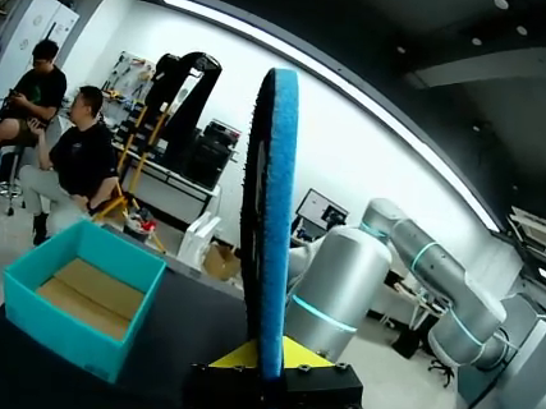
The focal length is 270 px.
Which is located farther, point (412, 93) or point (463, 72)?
point (412, 93)

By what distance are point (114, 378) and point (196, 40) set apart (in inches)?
135.62

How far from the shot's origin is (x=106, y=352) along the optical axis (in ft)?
1.21

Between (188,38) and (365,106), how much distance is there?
2.37 meters

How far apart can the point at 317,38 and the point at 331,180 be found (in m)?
1.75

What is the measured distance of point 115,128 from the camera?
2.65 metres

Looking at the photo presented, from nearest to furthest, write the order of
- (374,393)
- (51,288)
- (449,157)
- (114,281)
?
(51,288) < (114,281) < (374,393) < (449,157)

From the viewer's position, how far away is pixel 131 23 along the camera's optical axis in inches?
102.51

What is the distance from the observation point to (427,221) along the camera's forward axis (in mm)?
3629

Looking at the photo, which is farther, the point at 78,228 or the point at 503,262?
the point at 503,262

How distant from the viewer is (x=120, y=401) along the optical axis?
1.188 feet

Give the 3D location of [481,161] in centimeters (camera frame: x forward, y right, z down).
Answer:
(303.0, 299.5, -72.1)

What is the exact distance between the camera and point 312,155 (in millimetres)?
3234

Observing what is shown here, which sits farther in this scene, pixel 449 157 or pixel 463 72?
pixel 449 157

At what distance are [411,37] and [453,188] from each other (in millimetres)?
2443

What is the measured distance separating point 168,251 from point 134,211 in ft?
2.25

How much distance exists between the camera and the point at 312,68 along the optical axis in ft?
9.04

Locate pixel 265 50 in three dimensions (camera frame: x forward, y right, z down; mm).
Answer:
(2929, -94, -1898)

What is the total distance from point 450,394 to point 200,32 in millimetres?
5866

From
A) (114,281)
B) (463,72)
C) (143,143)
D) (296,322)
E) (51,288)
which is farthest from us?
(143,143)

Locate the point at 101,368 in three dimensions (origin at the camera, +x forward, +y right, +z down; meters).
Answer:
(0.376, -0.340, 0.309)

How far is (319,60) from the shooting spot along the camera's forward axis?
2546 mm

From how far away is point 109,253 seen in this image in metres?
0.69
